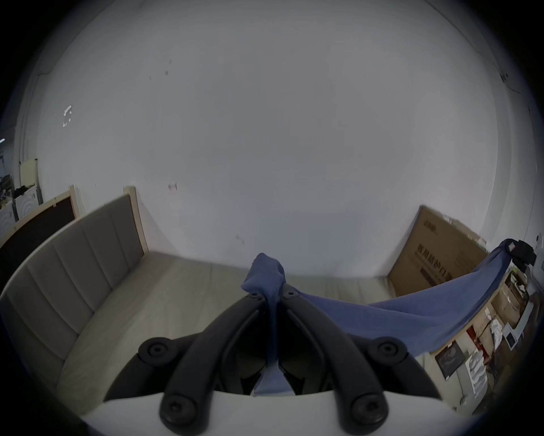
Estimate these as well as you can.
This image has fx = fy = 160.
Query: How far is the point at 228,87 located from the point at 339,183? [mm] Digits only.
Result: 583
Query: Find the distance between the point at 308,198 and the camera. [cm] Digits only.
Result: 64.1
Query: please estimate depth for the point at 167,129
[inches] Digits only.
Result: 20.7
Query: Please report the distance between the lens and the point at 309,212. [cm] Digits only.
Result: 66.6
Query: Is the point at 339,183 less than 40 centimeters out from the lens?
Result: no
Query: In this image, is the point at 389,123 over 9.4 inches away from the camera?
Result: yes
